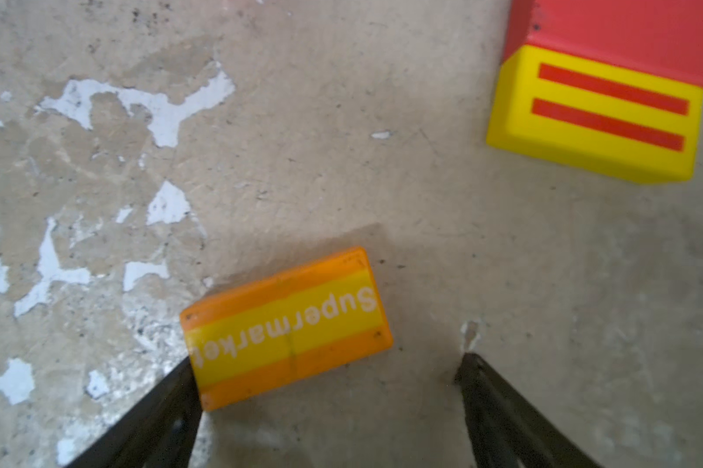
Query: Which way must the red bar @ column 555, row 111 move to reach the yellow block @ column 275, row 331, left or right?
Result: Left
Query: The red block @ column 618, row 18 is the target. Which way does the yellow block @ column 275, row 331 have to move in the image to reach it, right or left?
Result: Right
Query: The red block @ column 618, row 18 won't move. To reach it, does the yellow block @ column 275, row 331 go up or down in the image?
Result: Up
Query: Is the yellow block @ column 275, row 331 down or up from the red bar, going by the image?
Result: Down
